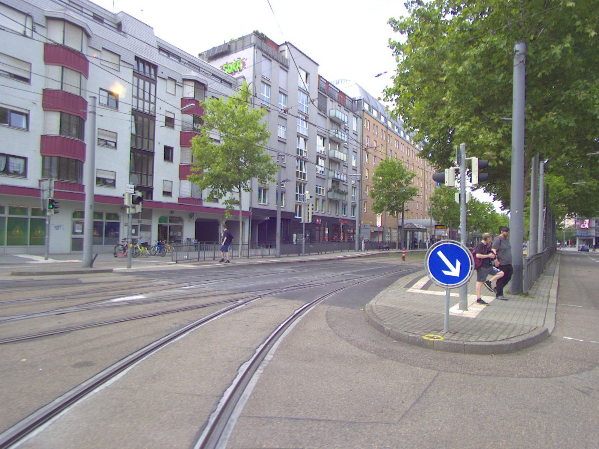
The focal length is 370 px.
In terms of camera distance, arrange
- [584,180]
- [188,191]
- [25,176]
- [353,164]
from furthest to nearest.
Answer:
[353,164], [584,180], [188,191], [25,176]

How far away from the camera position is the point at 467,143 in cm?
1188

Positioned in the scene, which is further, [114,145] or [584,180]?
[584,180]

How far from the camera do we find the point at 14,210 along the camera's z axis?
2117cm

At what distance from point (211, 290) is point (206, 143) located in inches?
465

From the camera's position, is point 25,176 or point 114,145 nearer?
point 25,176

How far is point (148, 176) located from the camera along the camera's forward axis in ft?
95.6

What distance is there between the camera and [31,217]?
21.9 m

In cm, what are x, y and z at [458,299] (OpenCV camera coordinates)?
(342, 157, 819)

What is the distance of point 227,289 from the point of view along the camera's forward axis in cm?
952

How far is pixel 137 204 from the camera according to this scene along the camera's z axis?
1527 centimetres

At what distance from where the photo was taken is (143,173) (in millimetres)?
28409

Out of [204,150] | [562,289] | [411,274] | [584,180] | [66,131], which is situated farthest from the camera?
[584,180]

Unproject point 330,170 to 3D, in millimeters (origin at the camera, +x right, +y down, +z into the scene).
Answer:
(4298, -7393, 52919)

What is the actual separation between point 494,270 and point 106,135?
2606 cm

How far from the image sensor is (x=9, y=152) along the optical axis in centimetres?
2079

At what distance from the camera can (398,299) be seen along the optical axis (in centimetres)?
898

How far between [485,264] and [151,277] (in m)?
9.56

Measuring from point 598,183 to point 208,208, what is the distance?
5257 cm

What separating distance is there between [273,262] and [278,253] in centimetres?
470

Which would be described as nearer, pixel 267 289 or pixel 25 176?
pixel 267 289

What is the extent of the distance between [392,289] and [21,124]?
86.7 ft

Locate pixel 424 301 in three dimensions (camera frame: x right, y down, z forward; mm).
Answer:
(2972, 1760, 8991)
